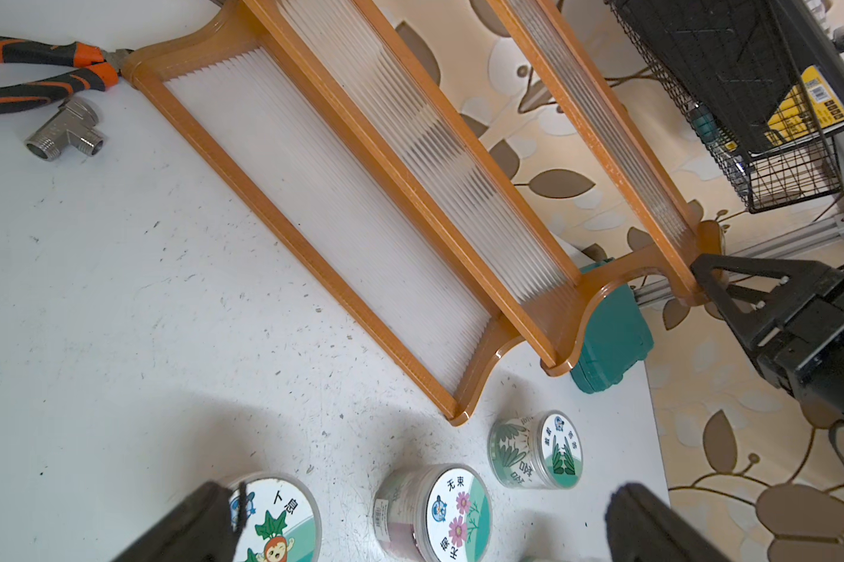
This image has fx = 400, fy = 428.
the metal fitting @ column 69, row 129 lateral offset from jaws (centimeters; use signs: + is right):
-30.0
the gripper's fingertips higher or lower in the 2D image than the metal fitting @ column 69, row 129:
lower
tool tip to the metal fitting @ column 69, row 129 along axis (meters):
0.290
